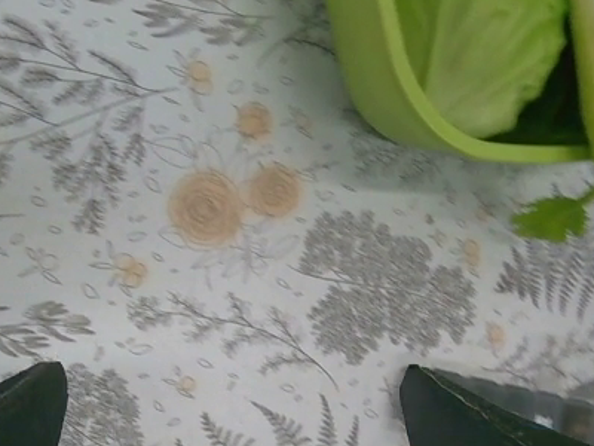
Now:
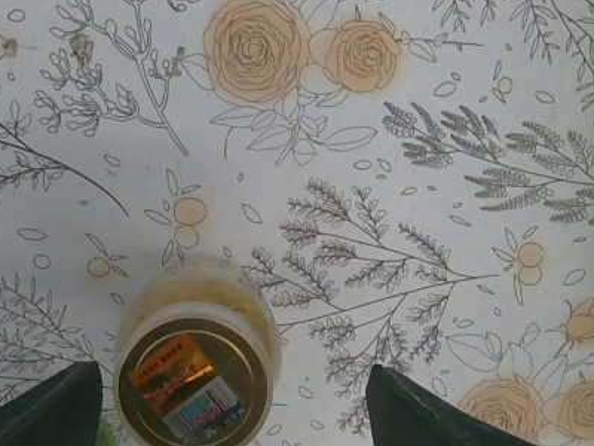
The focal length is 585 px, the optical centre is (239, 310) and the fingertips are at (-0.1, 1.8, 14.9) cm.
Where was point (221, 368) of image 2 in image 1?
out of view
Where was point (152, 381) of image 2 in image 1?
out of view
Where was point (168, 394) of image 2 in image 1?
out of view
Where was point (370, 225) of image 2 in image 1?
[65, 52]
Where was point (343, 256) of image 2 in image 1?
[47, 79]
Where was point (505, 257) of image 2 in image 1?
[179, 73]
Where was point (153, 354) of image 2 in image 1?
out of view
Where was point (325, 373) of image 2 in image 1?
[53, 182]
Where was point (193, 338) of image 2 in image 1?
out of view
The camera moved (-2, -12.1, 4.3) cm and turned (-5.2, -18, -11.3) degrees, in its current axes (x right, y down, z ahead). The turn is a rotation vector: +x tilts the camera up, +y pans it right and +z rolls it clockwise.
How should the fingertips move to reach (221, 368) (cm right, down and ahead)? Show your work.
Match in image 1: out of view, so can't triangulate
Estimated depth ≈ 14.0 cm
Right of the camera = (x - centre x) × depth / focal length = (221 - 239) × 14.0 / 585 = -0.4 cm
Down from the camera = (y - centre y) × depth / focal length = (368 - 310) × 14.0 / 585 = 1.4 cm
Offset = (right, down, depth) - fingertips = (-0.4, 1.4, 14.0) - (-0.1, 1.8, 14.9) = (-0.3, -0.4, -0.9) cm
Between the fingers? yes
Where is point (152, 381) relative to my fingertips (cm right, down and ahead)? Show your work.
Match in image 1: out of view, so can't triangulate
Estimated depth ≈ 14.1 cm
Right of the camera = (x - centre x) × depth / focal length = (152 - 239) × 14.1 / 585 = -2.1 cm
Down from the camera = (y - centre y) × depth / focal length = (381 - 310) × 14.1 / 585 = 1.7 cm
Offset = (right, down, depth) - fingertips = (-2.1, 1.7, 14.1) - (-0.1, 1.8, 14.9) = (-2.0, -0.1, -0.8) cm
Between the fingers? yes
